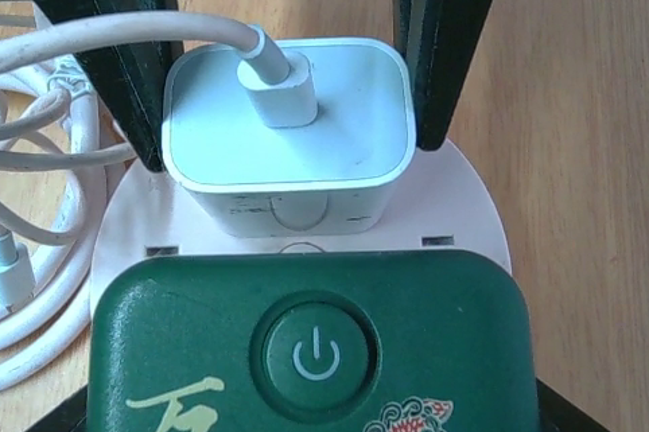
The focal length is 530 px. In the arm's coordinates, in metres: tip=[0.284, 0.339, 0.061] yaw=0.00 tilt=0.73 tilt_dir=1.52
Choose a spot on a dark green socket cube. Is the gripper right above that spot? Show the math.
Dark green socket cube: pixel (282, 392)
Where the gripper would land: (313, 391)
Offset right in the picture ≈ -0.005 m
Offset up in the picture ≈ 0.002 m
Picture right, in the arm's axes = (cos(yaw), sin(yaw)) = (cos(0.00), sin(0.00)) = (1.000, 0.000)
Picture up, in the arm's axes = (-sin(yaw), cos(yaw)) = (0.000, 1.000)
Move = offset right * picture right + offset up * picture up = -0.005 * (1.000, 0.000) + 0.002 * (0.000, 1.000) = (-0.005, 0.002) m
Target = tip + move = (0.284, 0.339) + (-0.005, 0.002) = (0.279, 0.341) m
Distance to move = sqrt((-0.005)^2 + 0.002^2) = 0.005 m
Lined up (within 0.02 m)? 0.005 < 0.02, so yes
